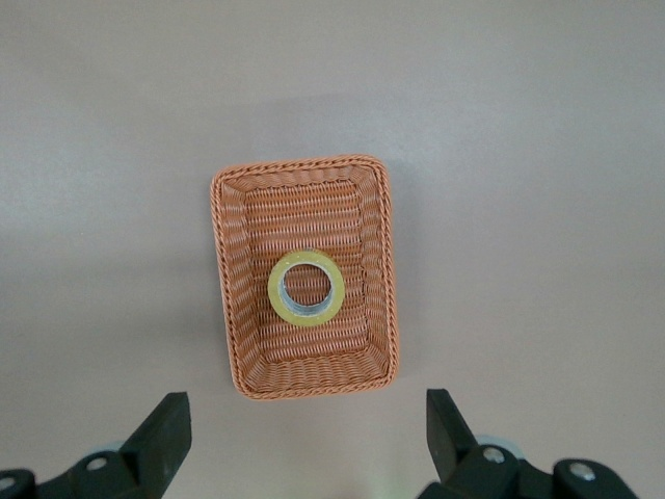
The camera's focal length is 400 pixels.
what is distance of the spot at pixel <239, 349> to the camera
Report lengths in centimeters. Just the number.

59.1

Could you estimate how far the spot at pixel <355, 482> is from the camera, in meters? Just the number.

0.680

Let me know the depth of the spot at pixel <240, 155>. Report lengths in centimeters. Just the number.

59.7

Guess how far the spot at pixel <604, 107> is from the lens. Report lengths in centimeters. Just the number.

59.4

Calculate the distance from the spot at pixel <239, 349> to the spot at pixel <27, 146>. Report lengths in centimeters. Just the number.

43.5

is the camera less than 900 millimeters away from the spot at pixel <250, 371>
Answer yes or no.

Yes

